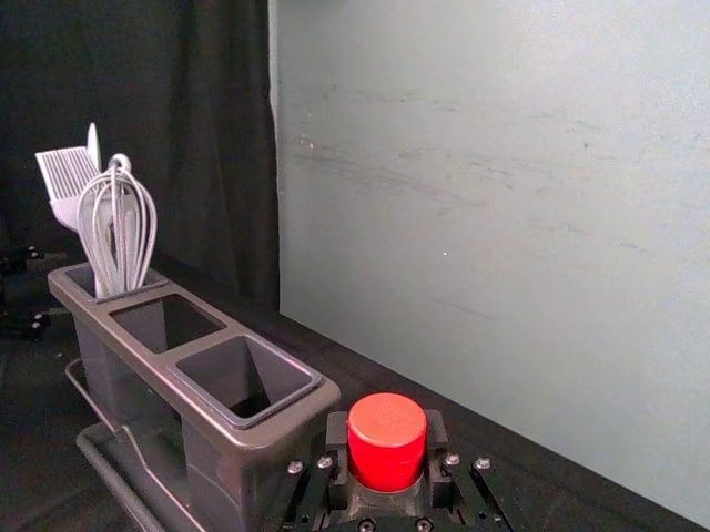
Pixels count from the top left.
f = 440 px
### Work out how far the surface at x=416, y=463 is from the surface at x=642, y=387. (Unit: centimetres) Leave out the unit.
63

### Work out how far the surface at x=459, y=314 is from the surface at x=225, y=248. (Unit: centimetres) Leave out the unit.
54

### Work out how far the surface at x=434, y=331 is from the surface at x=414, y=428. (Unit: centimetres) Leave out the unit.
70

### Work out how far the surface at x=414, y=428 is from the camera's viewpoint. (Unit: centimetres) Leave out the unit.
14

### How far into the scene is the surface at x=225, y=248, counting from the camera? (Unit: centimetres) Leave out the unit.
99

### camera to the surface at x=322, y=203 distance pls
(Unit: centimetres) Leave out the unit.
91

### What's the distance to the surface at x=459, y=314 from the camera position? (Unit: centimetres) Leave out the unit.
78

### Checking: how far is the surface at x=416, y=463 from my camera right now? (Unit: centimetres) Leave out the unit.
14

